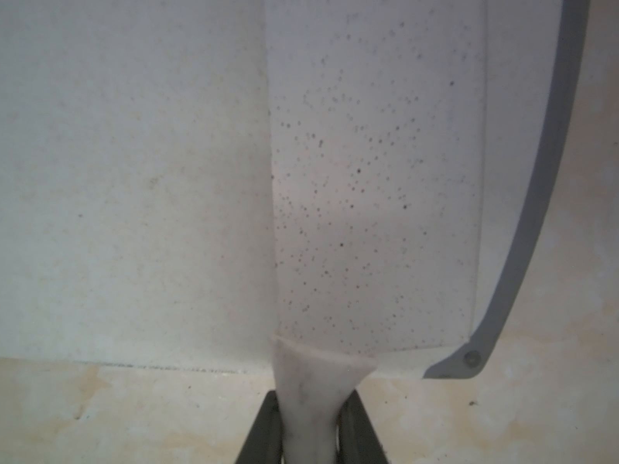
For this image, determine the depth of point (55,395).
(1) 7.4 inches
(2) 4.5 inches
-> 2
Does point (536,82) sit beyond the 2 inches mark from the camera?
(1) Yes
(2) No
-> 1
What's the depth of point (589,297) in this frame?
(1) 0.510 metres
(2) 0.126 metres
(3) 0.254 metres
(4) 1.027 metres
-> 2
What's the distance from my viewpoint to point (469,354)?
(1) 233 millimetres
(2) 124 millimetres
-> 2
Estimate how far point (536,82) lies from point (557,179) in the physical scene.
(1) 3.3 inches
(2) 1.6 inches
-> 2
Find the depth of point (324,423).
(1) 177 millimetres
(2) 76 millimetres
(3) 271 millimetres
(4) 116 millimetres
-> 2
